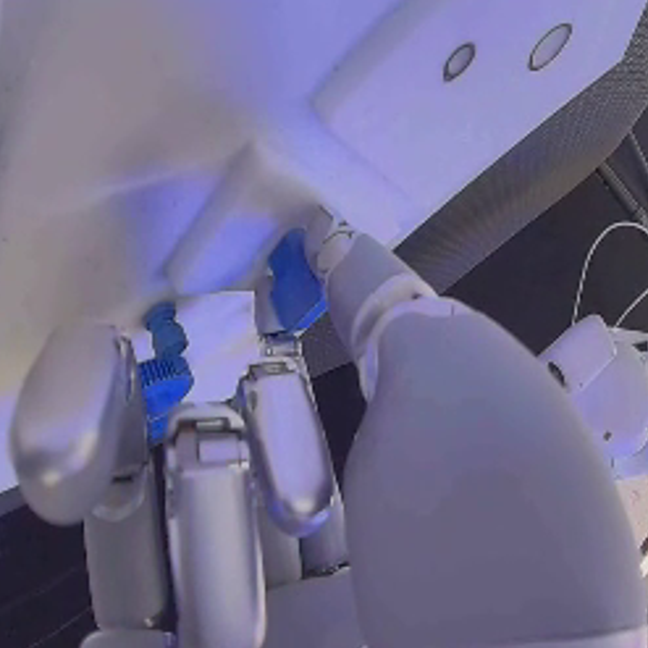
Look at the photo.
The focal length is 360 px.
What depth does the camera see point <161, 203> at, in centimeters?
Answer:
9.2
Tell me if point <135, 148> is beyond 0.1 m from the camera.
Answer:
no
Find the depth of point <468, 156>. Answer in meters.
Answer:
0.165
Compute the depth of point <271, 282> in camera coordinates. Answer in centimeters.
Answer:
14.0
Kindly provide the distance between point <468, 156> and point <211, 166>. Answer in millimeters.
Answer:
132
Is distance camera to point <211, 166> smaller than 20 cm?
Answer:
yes
